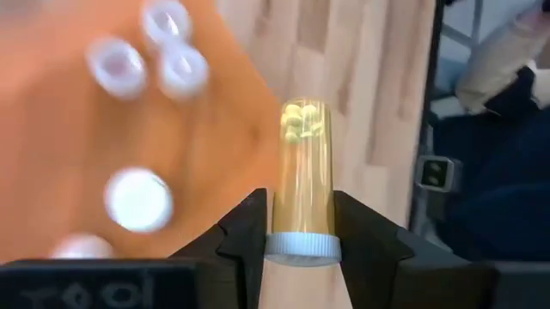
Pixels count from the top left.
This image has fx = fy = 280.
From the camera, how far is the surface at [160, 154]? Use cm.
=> 26.3 cm
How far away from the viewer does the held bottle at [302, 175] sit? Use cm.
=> 9.6 cm
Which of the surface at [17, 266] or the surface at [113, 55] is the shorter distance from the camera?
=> the surface at [17, 266]
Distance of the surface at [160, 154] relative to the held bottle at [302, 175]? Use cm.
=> 20.6 cm
